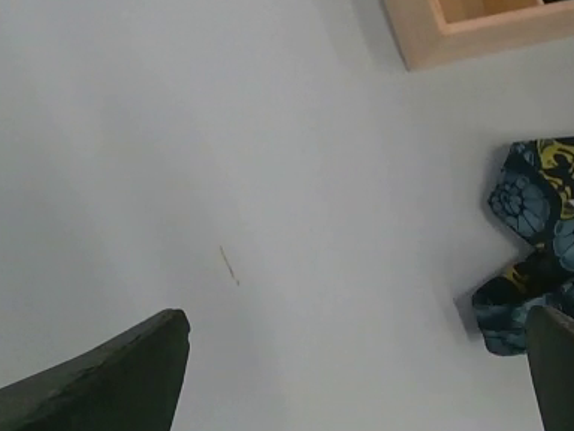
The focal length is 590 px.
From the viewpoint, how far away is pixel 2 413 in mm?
86

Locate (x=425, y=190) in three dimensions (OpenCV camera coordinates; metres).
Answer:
(0.094, -0.017, 0.392)

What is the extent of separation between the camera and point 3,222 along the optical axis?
34.0 centimetres

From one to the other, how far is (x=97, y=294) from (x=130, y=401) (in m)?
0.238

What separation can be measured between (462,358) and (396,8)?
9.55 inches

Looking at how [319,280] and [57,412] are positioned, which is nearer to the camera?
[57,412]

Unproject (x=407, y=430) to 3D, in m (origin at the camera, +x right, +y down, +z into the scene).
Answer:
(0.076, 0.136, 0.353)

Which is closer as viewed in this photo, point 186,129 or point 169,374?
point 169,374

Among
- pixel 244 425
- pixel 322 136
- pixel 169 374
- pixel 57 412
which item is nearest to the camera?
pixel 57 412

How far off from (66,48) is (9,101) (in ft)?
0.148

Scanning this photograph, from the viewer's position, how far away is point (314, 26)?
401 millimetres

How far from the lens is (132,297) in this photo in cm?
34.4

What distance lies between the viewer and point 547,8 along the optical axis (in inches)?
14.78

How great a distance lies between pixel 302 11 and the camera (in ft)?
1.316

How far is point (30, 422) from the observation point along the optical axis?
8.3cm

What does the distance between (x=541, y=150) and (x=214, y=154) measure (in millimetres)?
235

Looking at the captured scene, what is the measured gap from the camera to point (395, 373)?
1.182 feet

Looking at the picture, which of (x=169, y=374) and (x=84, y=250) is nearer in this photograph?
(x=169, y=374)

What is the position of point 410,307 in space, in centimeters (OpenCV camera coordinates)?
(8.0, 6.0, 37.1)

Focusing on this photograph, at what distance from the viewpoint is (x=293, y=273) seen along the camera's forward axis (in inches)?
14.32

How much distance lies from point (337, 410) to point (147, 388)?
0.813ft

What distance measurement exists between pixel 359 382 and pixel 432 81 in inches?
8.50

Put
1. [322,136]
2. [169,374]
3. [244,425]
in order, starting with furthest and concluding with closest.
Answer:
[322,136] → [244,425] → [169,374]
